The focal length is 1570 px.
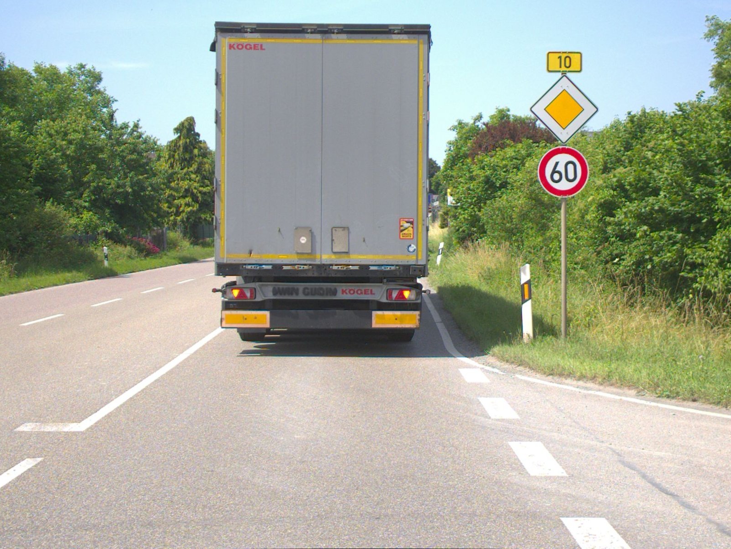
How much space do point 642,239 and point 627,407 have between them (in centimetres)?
1424

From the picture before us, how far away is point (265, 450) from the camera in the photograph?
431 inches

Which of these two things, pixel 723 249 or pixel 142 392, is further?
pixel 723 249

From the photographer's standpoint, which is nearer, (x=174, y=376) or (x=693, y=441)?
(x=693, y=441)

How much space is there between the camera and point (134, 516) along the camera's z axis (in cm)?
845

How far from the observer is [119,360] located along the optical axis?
58.9 feet

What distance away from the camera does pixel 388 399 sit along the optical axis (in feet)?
46.8

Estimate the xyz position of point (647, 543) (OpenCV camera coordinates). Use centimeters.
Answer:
(138, 131, 767)

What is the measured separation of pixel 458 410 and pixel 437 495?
418cm

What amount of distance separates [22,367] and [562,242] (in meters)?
26.1

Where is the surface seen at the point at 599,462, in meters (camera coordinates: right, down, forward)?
(1.57, 1.25, 10.51)

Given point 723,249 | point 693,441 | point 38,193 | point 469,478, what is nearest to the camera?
point 469,478

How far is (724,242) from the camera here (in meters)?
23.3

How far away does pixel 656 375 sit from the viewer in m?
14.9

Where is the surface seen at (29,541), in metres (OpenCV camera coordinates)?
(-1.66, 1.31, 7.73)

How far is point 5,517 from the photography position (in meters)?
8.39

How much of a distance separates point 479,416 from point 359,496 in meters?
4.07

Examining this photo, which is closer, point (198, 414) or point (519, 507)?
point (519, 507)

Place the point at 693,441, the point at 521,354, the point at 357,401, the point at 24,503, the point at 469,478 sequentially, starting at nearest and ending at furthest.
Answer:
1. the point at 24,503
2. the point at 469,478
3. the point at 693,441
4. the point at 357,401
5. the point at 521,354

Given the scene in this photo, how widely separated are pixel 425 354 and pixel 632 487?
32.0ft

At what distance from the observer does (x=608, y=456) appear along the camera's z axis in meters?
10.7

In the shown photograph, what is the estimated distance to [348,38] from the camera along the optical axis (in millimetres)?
18099

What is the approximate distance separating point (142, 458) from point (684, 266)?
19.3 metres
